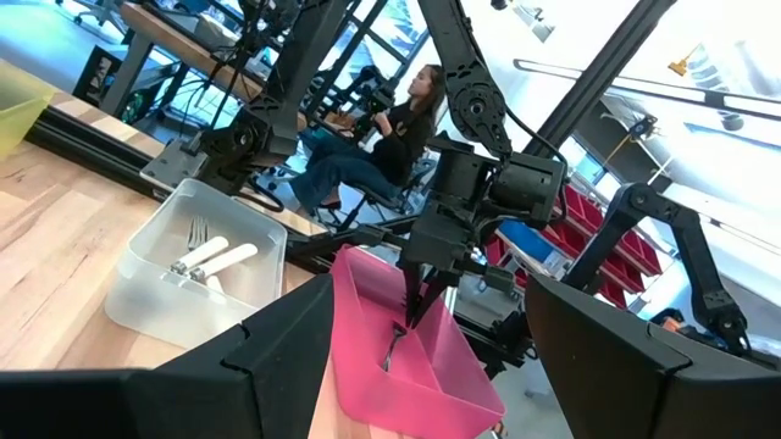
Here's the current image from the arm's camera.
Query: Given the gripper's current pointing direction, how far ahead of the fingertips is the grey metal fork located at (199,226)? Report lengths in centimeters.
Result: It's 32.1 cm.
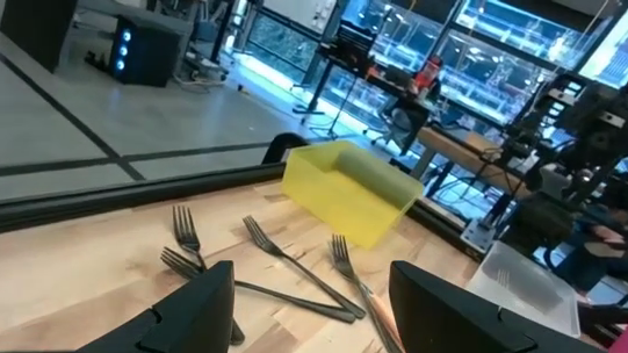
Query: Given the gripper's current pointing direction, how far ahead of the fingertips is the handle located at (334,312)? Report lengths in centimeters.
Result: It's 23.5 cm.
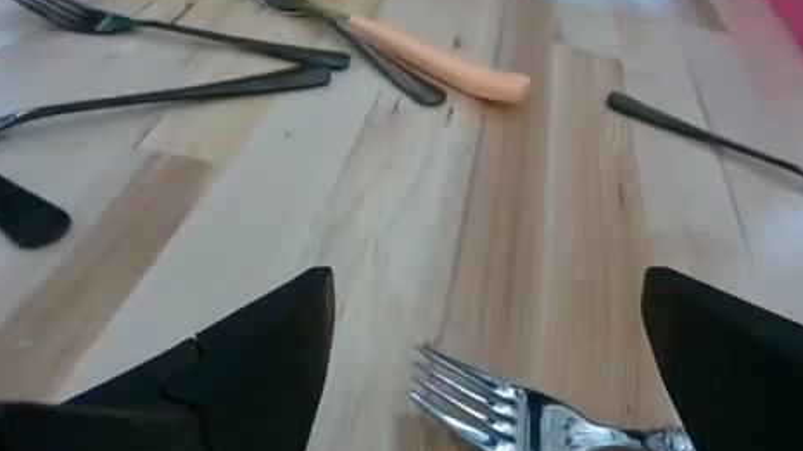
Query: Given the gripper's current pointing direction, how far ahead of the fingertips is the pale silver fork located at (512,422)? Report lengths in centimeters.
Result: It's 3.1 cm.
